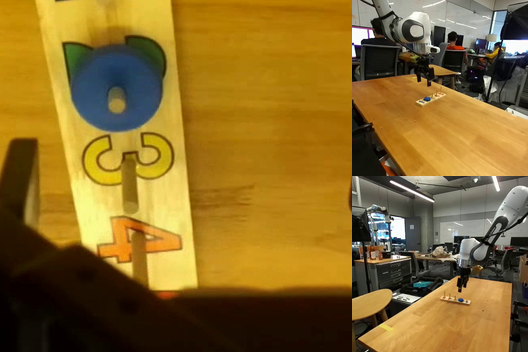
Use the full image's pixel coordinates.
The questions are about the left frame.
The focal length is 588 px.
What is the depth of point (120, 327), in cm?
8.0
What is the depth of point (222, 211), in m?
0.289
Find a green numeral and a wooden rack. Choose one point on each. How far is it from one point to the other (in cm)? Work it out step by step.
Green numeral: pixel (75, 57), depth: about 24.9 cm
Wooden rack: pixel (145, 12), depth: about 24.0 cm
Gap in the image plane: about 3.4 cm
Depth gap = 24.9 - 24.0 = 0.9 cm
Total distance = sqrt(gap in the image plane^2 + depth gap^2) = sqrt(3.4^2 + 0.9^2) = 3.5 cm
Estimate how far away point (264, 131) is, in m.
0.270
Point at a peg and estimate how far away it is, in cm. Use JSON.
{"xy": [117, 102], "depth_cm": 23.8}
